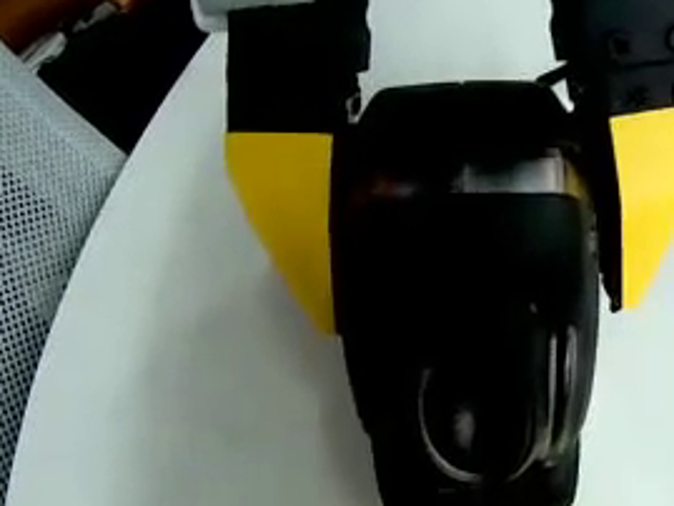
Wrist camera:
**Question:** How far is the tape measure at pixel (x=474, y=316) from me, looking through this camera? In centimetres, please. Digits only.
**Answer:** 7.4

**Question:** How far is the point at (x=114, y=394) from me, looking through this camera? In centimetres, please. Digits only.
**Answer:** 17.6

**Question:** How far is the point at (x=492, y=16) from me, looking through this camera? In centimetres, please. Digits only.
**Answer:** 27.0

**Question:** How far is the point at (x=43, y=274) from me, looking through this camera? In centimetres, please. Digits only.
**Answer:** 23.4

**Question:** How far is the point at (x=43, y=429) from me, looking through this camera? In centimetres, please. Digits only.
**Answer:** 17.7

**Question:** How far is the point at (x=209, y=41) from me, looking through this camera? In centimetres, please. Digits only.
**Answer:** 33.4

